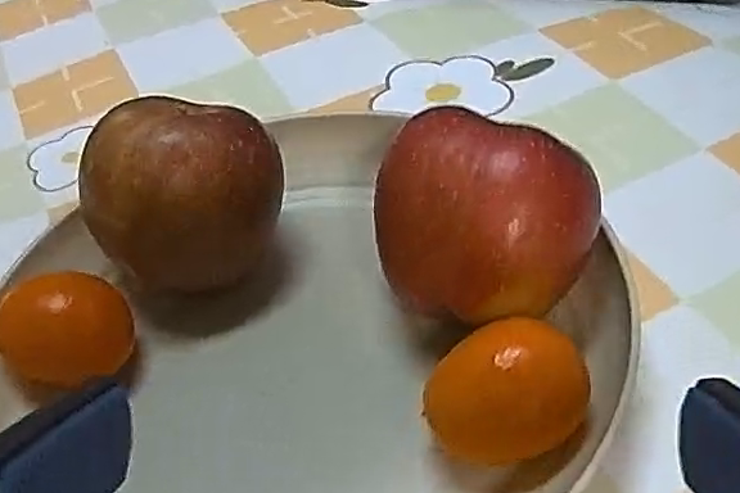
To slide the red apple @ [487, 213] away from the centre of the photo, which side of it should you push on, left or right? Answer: Left
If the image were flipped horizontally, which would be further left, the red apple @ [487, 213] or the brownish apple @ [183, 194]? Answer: The red apple
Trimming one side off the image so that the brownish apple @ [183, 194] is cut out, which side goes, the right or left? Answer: Left
